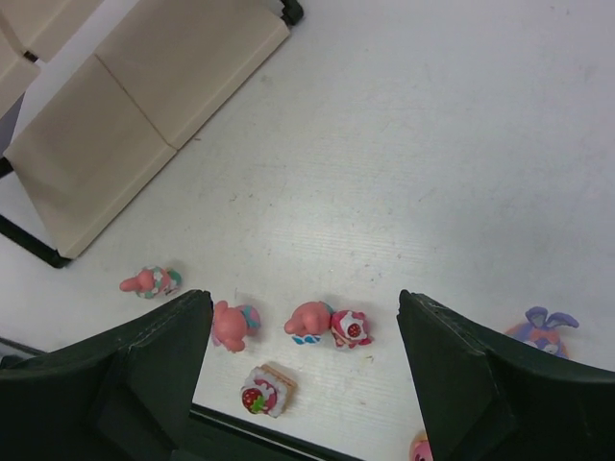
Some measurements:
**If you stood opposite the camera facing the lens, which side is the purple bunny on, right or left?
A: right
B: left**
B

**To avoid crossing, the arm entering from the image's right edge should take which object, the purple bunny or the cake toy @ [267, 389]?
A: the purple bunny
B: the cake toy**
A

